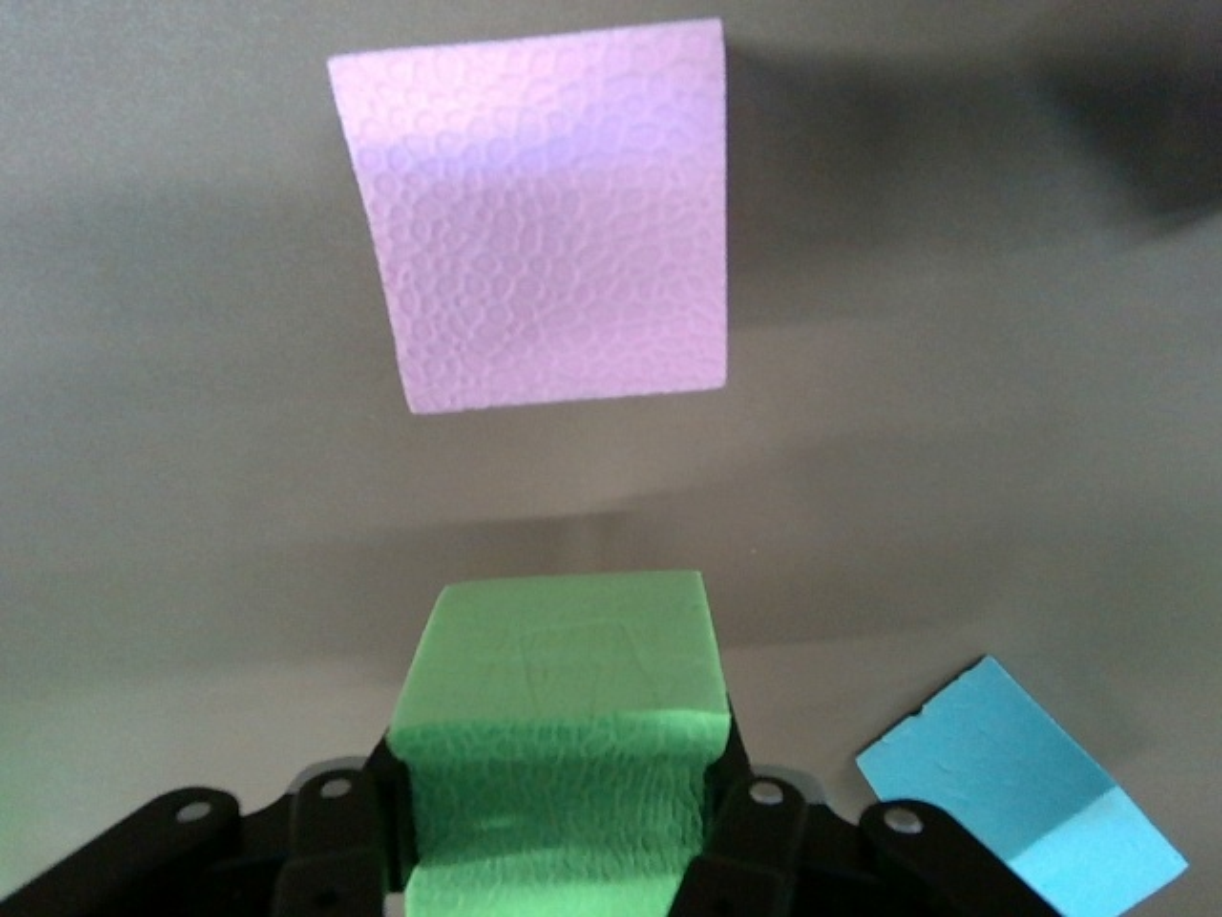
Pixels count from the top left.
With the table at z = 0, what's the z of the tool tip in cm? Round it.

7 centimeters

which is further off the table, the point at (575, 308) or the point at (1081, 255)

the point at (575, 308)

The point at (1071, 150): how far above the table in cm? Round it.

0 centimeters

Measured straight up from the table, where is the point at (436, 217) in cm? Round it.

6 centimeters

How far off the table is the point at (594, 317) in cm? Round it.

6 centimeters

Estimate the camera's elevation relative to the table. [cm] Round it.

18 centimeters

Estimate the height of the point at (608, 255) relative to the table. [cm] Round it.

6 centimeters

